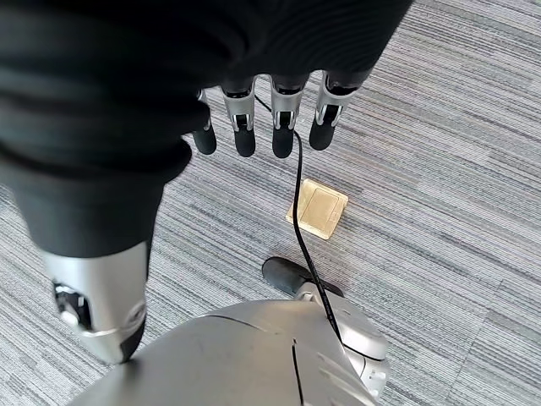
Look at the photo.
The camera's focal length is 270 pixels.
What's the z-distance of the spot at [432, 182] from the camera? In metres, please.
The depth is 0.543 metres.
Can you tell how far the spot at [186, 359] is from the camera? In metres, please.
0.089 metres or so.
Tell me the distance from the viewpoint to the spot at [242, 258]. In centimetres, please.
Roughly 57.9 centimetres.
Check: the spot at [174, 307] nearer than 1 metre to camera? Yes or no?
yes
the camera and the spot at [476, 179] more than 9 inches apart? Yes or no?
yes
